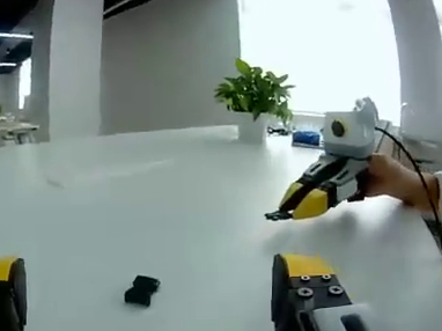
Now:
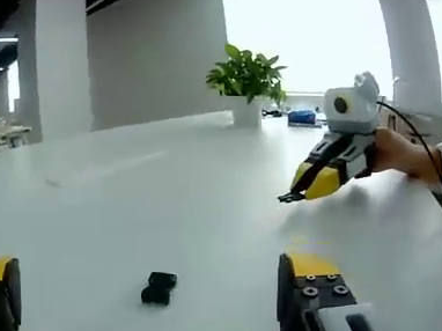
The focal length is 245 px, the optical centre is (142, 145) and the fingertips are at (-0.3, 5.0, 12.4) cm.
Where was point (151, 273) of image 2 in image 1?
[137, 276]
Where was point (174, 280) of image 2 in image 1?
[156, 285]
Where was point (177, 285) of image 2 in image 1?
[159, 289]
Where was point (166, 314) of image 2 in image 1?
[147, 315]
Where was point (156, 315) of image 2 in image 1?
[138, 315]
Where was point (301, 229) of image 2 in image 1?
[288, 248]
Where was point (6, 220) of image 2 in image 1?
[7, 215]
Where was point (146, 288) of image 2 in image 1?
[129, 290]
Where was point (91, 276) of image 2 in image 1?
[83, 274]
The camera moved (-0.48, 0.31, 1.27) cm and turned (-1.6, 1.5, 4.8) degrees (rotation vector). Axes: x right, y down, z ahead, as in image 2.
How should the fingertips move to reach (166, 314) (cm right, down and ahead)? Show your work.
In image 1: (147, 315)
Lens distortion: too large to triangulate
Estimated depth ≈ 13.1 cm
Right of the camera ≈ 1.6 cm
Down from the camera ≈ 10.9 cm
From the fingertips = (right, down, depth) - fingertips = (1.6, 10.9, 13.1) - (-0.3, 5.0, 12.4) = (1.9, 5.9, 0.7) cm
If I closed now, would that point be between the fingertips? no
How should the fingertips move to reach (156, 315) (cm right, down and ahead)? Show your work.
In image 1: (138, 315)
Lens distortion: too large to triangulate
Estimated depth ≈ 13.0 cm
Right of the camera ≈ 0.9 cm
Down from the camera ≈ 10.9 cm
From the fingertips = (right, down, depth) - fingertips = (0.9, 10.9, 13.0) - (-0.3, 5.0, 12.4) = (1.2, 5.9, 0.6) cm
If I closed now, would that point be between the fingertips? no
